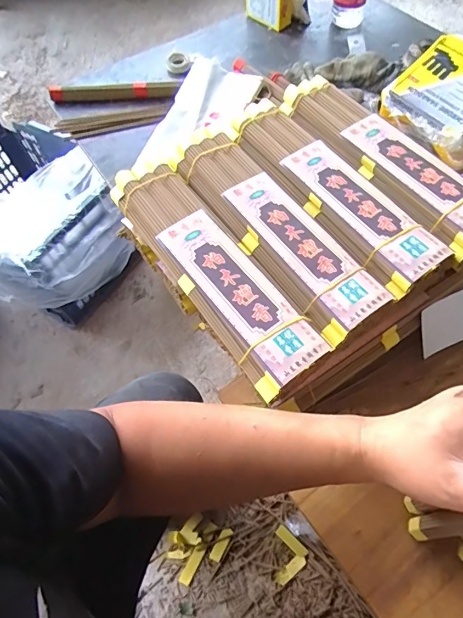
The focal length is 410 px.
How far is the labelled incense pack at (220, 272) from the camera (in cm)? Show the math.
Endpoints: (123, 176), (297, 378)
Actual span ≈ 28.5 cm
Span in the image = √((297 - 123)² + (378 - 176)²) = 267 px
Depth = focal length × actual span / span in the image = 410 × 28.5 / 267 = 43.8 cm
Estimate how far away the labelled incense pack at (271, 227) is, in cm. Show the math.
Endpoints: (198, 143), (362, 323)
Actual span ≈ 27.7 cm
Span in the image = √((362 - 198)² + (323 - 143)²) = 244 px
Depth = focal length × actual span / span in the image = 410 × 27.7 / 244 = 46.5 cm
